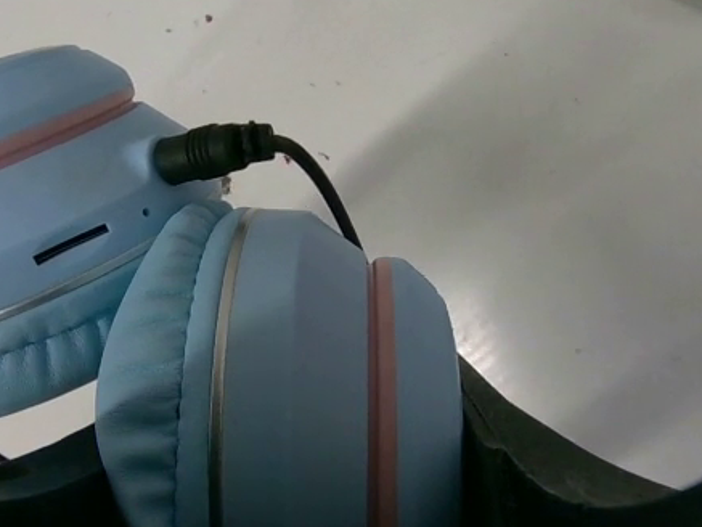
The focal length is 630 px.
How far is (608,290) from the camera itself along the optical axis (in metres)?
0.244

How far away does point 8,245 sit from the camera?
0.346 feet

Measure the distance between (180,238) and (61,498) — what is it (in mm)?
47

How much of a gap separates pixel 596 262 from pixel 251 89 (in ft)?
0.609

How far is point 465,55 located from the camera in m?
0.271

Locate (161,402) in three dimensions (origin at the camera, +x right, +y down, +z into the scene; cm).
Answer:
(-2.5, 1.9, 8.4)

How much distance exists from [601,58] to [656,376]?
125 millimetres

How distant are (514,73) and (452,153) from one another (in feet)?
0.135

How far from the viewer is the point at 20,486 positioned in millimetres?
69

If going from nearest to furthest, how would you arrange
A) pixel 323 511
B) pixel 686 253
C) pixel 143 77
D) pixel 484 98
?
pixel 323 511
pixel 686 253
pixel 484 98
pixel 143 77

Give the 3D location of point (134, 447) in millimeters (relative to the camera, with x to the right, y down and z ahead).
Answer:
(-29, 25, 84)

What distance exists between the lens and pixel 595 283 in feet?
0.807

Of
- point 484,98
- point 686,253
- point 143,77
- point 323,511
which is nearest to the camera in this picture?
point 323,511

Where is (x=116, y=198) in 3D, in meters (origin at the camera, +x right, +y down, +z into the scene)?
(-0.042, -0.012, 0.113)

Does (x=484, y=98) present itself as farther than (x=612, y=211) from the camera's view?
Yes

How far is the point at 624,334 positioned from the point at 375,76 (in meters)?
0.155

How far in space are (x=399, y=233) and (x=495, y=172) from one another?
0.050 m

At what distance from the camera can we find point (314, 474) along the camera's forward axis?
83mm

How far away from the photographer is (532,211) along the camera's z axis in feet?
0.844

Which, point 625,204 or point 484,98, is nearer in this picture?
point 625,204

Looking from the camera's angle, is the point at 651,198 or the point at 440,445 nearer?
the point at 440,445

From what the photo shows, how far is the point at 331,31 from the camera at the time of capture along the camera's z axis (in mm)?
300

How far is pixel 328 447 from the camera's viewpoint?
8.5 cm
